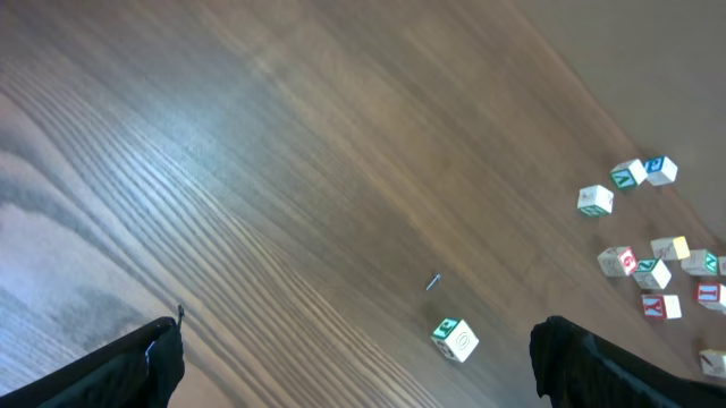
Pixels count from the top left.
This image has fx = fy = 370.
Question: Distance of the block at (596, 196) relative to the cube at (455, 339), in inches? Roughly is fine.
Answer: Straight line: 11 in.

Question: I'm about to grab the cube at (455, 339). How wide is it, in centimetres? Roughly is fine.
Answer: Around 4 cm across.

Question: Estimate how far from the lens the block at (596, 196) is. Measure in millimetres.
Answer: 485 mm.

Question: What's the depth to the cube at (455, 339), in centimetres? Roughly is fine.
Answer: 36 cm or so.

